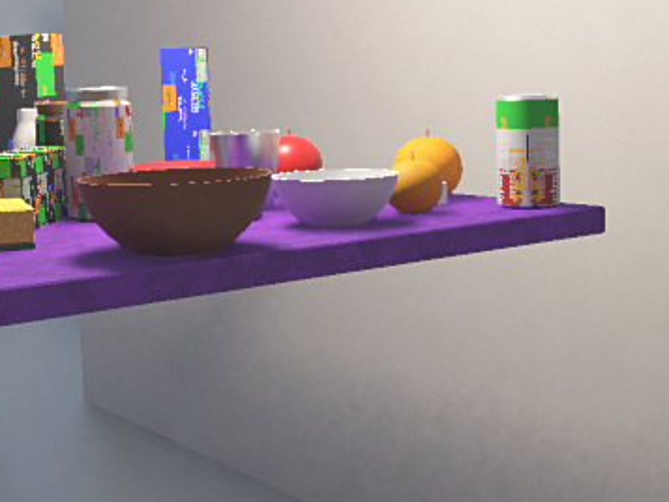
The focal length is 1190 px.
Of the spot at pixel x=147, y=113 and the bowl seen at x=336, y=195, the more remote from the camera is the spot at pixel x=147, y=113.
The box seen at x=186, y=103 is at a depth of 176 cm.
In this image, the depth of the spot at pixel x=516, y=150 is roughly 129 cm.
